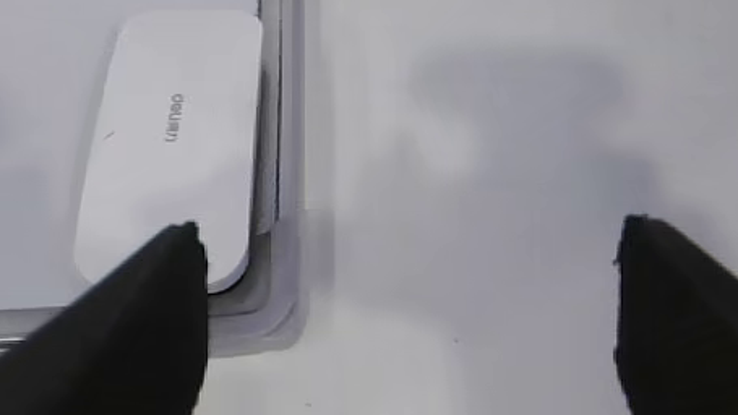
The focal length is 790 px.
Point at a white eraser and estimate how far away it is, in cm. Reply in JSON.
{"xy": [172, 158], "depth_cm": 30.0}
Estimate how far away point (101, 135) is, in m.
0.305
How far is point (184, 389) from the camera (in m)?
0.108
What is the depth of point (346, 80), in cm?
38.0
